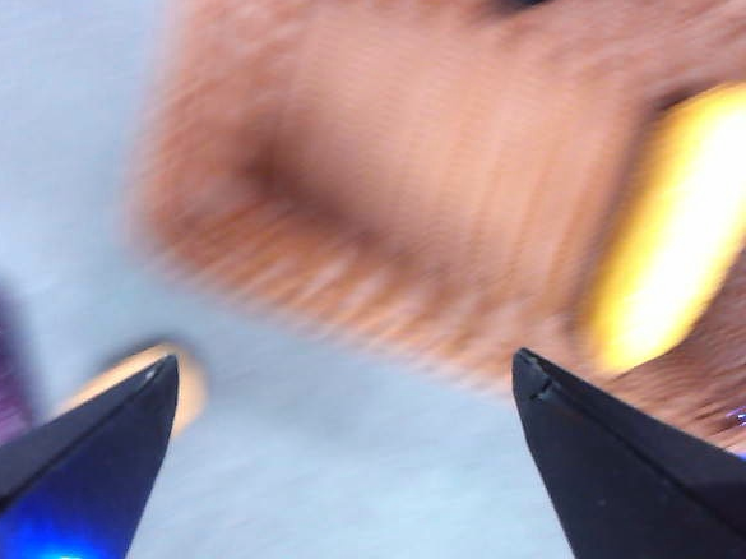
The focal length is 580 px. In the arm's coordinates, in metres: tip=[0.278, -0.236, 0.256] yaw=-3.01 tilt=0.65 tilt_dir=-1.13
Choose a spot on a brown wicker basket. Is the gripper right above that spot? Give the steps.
Brown wicker basket: at (393, 151)
Where the gripper would land: (437, 391)
Gap right in the picture ~ -0.013 m
Gap up in the picture ~ 0.133 m
Picture right, in the arm's axes = (cos(yaw), sin(yaw)) = (cos(-3.01), sin(-3.01)) = (-0.991, -0.131)
Picture up, in the arm's axes = (-sin(yaw), cos(yaw)) = (0.131, -0.991)
Move = gap right * picture right + gap up * picture up = -0.013 * (-0.991, -0.131) + 0.133 * (0.131, -0.991) = (0.030, -0.130) m
New position = tip + move = (0.278, -0.236) + (0.030, -0.130) = (0.308, -0.366) m
Distance to move = sqrt(0.030**2 + (-0.130)**2) = 0.133 m
Lined up (within 0.02 m)? 0.133 >= 0.02, so no
